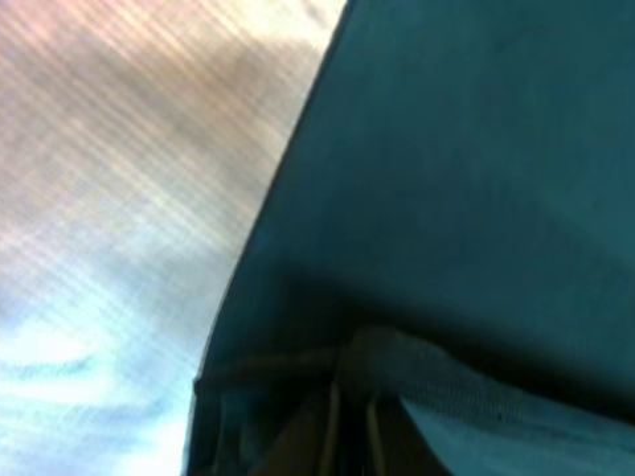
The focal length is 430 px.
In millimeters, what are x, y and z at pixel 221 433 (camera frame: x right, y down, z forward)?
(-37, 76, 170)

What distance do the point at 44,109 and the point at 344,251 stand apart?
0.113m

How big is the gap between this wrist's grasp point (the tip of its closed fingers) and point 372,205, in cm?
8.3

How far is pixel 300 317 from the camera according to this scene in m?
0.168

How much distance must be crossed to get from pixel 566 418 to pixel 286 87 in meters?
0.183

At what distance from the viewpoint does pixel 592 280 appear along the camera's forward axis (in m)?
0.172

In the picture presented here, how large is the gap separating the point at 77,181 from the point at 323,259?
0.090 m

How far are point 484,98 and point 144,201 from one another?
13.0 centimetres

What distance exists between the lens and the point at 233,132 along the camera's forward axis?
155 millimetres

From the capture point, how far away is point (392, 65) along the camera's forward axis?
0.154m

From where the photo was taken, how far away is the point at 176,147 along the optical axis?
155 mm

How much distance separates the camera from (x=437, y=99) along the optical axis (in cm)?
15.7

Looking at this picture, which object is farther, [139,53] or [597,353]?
[597,353]

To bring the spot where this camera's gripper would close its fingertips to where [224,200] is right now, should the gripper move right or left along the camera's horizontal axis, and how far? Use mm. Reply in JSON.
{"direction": "left", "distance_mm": 41}

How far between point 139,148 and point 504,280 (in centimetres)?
14.8

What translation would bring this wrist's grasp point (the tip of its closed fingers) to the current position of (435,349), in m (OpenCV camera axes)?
(0.042, 0.012, 0.080)

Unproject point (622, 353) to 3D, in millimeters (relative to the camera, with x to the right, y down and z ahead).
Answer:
(136, 52, 179)

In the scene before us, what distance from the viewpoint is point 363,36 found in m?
0.152

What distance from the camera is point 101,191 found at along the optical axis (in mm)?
155

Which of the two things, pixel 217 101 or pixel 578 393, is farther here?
pixel 578 393

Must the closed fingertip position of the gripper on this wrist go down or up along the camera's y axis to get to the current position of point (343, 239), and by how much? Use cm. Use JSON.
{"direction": "up", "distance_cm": 3.3}

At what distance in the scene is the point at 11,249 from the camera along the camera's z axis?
6.19 inches

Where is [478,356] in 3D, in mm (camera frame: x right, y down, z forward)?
(68, 50, 177)

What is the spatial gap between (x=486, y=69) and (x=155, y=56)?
11.8 centimetres
